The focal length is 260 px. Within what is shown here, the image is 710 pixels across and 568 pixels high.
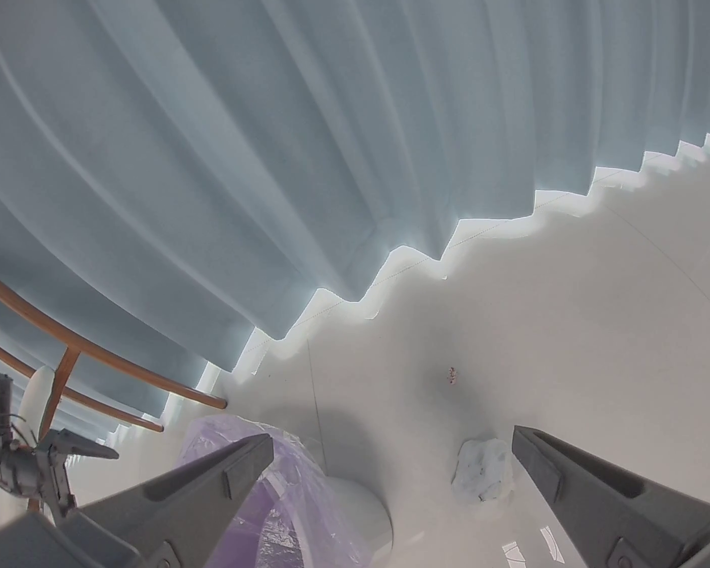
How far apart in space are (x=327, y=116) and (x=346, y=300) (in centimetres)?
36.9

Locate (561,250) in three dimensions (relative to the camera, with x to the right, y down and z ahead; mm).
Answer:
(423, -80, 444)

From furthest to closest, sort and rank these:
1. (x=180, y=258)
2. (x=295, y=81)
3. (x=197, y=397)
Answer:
1. (x=197, y=397)
2. (x=180, y=258)
3. (x=295, y=81)

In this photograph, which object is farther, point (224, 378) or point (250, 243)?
point (224, 378)

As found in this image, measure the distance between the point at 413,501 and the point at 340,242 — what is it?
46.1 cm

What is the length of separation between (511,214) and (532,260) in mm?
129

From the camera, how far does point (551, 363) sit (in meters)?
0.336

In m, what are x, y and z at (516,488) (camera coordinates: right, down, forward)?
(0.219, 0.283, 0.255)

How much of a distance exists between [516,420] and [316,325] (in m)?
0.449

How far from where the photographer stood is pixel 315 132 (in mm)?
394

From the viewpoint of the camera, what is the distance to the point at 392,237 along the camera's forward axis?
579 mm

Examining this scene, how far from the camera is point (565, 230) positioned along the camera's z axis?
46.8 cm

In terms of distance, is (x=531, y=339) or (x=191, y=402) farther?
(x=191, y=402)

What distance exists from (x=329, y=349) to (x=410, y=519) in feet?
1.156

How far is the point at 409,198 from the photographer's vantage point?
1.583ft

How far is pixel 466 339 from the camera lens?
429mm

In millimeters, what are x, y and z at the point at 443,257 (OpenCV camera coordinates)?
(196, -61, 567)

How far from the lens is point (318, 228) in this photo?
1.504ft

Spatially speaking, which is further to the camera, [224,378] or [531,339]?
[224,378]

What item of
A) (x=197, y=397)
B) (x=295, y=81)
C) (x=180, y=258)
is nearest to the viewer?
(x=295, y=81)

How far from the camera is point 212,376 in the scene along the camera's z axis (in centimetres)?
65.6

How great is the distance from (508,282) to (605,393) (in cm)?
26.8

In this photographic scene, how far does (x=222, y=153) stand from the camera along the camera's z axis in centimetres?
35.8
